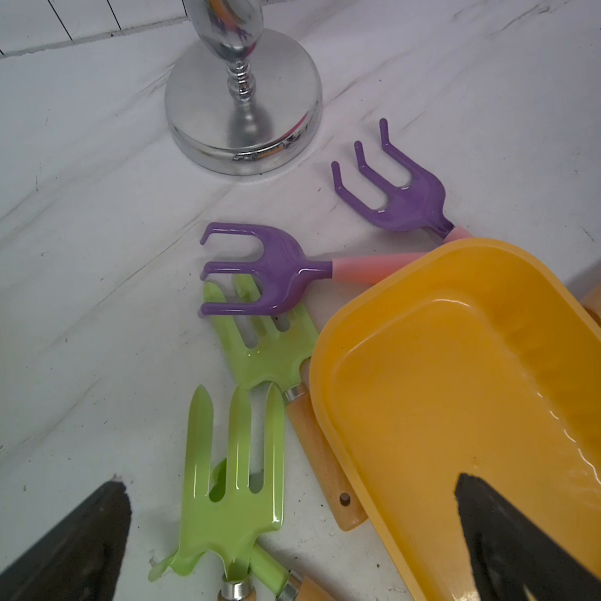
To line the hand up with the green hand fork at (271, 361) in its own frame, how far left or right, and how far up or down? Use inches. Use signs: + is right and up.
[-0.3, -2.3]

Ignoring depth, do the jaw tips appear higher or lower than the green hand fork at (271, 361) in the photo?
lower

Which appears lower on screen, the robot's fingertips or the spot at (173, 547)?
the spot at (173, 547)

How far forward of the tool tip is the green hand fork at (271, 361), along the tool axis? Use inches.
5.4

